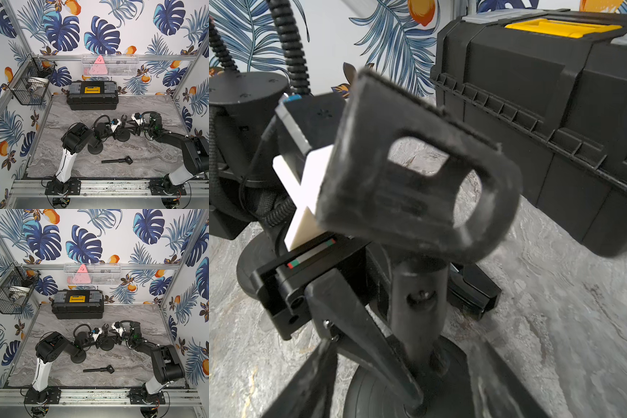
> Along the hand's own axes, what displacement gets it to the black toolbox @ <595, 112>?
right: 17.9 cm / up: 6.4 cm / forward: 18.5 cm
